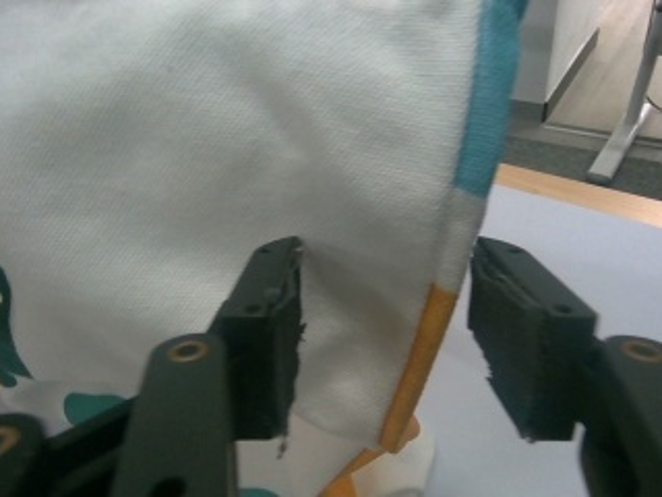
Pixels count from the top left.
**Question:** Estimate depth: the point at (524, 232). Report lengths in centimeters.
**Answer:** It's 35.5 centimeters away.

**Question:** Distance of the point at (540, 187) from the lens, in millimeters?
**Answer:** It's roughly 412 millimeters from the lens.

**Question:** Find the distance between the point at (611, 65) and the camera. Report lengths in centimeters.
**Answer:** 186.0 centimeters, roughly.

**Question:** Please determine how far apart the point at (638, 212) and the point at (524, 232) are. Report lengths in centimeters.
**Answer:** 11.0 centimeters

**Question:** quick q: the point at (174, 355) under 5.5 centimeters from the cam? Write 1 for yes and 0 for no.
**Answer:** 0

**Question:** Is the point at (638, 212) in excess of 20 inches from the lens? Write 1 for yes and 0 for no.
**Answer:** 0

